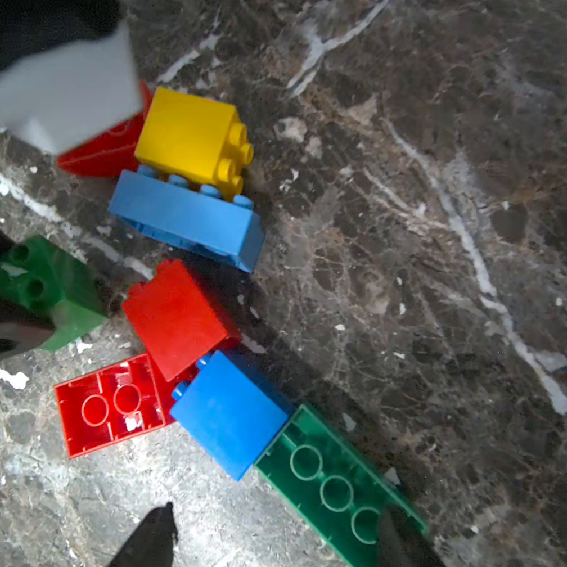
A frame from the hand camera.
<question>If this photo were mirrored left-to-right, would the long light blue plastic brick at [189, 220] then appear to the right of the long dark green plastic brick at [330, 489]?
A. no
B. yes</question>
<answer>B.</answer>
<question>If a crop box centered on the long dark green plastic brick at [330, 489] were slid until it was centered on the underside-up red brick at [113, 409], would it slide right or left?
A. left
B. right</question>
<answer>A.</answer>
<question>If the goal is to get the long light blue plastic brick at [189, 220] nearer the photo's vertical midline, should I tap its right or left side?
A. right
B. left</question>
<answer>B.</answer>
<question>Measuring distance in pixels from the image's bottom edge, which of the long light blue plastic brick at [189, 220] or the long dark green plastic brick at [330, 489] is farther?
A. the long light blue plastic brick
B. the long dark green plastic brick</question>
<answer>A.</answer>
